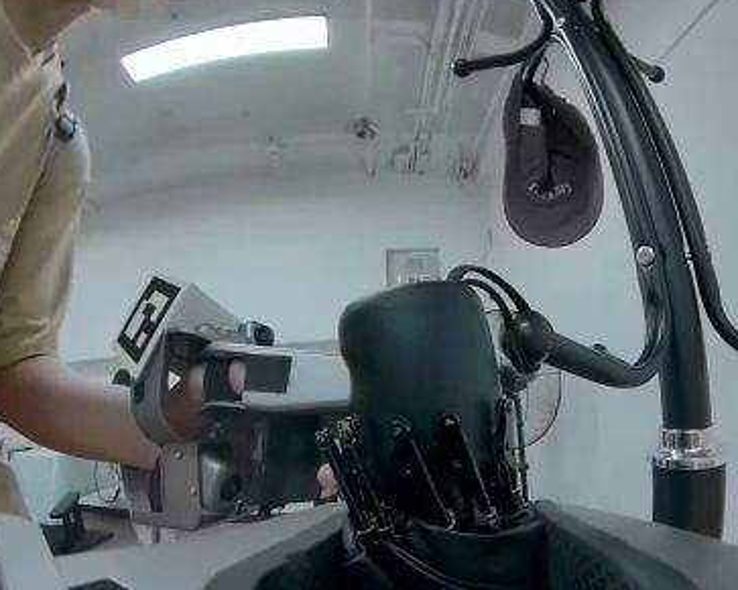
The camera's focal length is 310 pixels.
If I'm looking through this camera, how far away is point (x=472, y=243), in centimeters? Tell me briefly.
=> The camera is separated from point (x=472, y=243) by 286.4 cm.
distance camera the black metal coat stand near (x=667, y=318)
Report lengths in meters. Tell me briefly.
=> The black metal coat stand near (x=667, y=318) appears at a camera distance of 0.122 m.
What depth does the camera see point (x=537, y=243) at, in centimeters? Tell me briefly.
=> Relative to the camera, point (x=537, y=243) sits at a depth of 36.3 cm.
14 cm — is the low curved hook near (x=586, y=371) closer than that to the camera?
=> Yes
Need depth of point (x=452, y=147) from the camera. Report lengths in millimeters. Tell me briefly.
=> In camera coordinates, point (x=452, y=147) has a depth of 2803 mm.
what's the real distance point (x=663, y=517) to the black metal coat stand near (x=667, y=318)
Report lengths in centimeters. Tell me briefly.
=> Point (x=663, y=517) and the black metal coat stand near (x=667, y=318) sit about 12.6 cm from each other.
